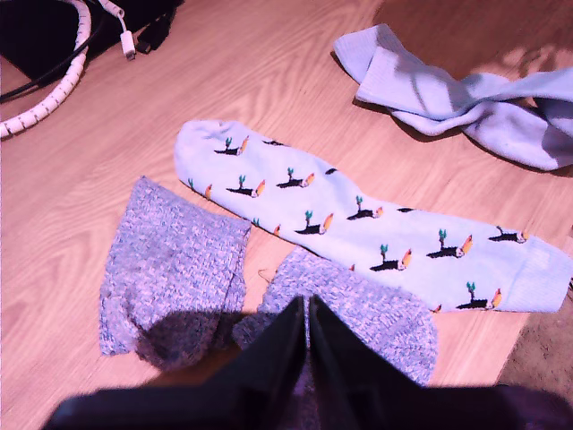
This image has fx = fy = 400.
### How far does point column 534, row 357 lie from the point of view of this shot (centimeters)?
94.8 centimeters

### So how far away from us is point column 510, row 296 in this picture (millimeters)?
274 millimeters

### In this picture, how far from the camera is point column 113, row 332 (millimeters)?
248 millimeters

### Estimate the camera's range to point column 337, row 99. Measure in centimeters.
37.5 centimeters

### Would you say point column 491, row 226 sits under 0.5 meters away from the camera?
yes

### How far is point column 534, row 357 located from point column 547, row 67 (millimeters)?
788 millimeters

